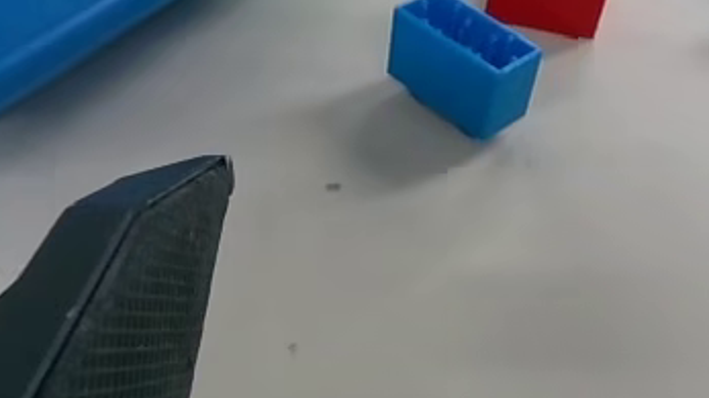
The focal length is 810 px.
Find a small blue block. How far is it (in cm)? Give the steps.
Location: (462, 64)
Endpoints: (393, 24), (528, 105)
Span in the image = sqrt((528 - 393)**2 + (105 - 24)**2) = 157 px
Real span ~ 3.5 cm
Distance from the camera = focal length * real span / span in the image = 810 * 3.5 / 157 = 18.1 cm
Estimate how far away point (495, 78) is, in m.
0.168
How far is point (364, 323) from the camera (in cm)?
14.1
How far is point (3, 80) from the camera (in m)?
0.132
